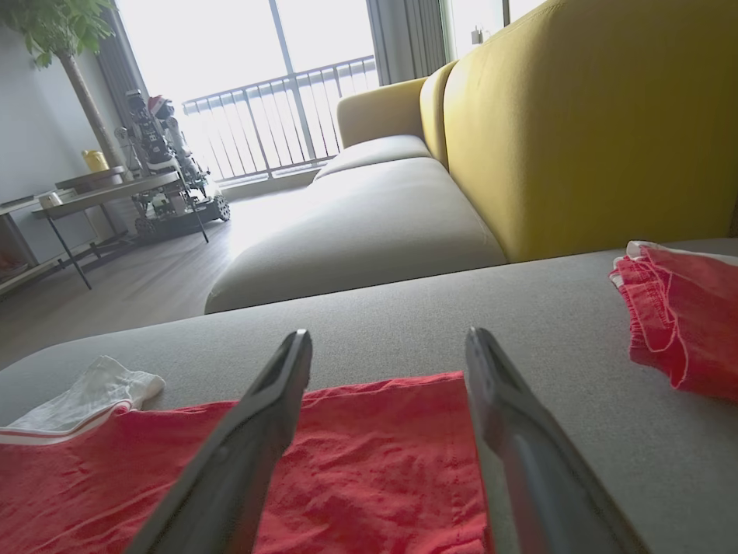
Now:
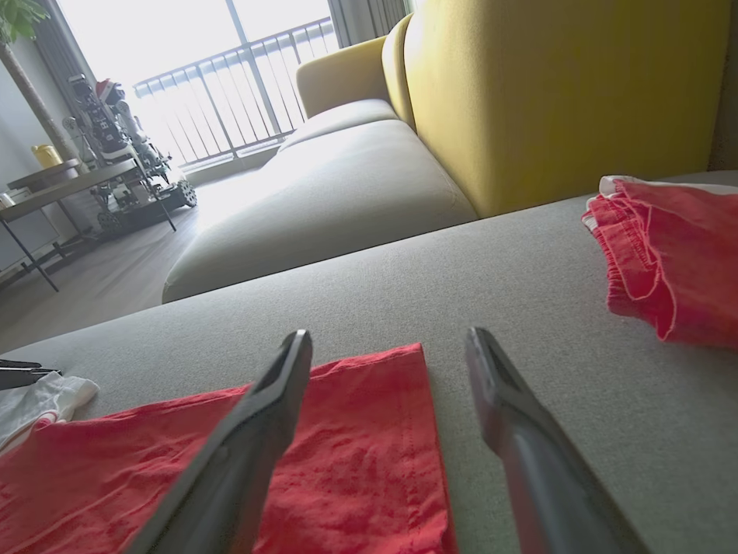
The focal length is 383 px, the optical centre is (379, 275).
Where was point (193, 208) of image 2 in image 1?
[225, 222]
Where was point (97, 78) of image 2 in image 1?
[150, 93]
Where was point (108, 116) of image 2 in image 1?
[157, 129]
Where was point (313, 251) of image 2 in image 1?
[350, 277]
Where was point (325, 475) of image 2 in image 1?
[379, 475]
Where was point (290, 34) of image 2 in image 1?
[334, 68]
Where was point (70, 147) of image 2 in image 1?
[118, 155]
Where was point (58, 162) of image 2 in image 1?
[105, 167]
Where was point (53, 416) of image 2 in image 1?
[129, 405]
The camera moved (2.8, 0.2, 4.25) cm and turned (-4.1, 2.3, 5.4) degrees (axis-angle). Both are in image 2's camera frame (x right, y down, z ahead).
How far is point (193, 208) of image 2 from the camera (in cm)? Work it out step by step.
Match in image 1: (225, 222)
Lens distortion: small
Without the rotation = (225, 222) rotated by (4.1, -2.3, -5.4) degrees = (199, 209)
Shift in x = 199 - 193 = 6 px, too small to triangulate
Depth ≈ 267.1 cm
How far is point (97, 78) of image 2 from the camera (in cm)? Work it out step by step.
Match in image 1: (150, 93)
Lens distortion: too large to triangulate
Depth ≈ 325.0 cm
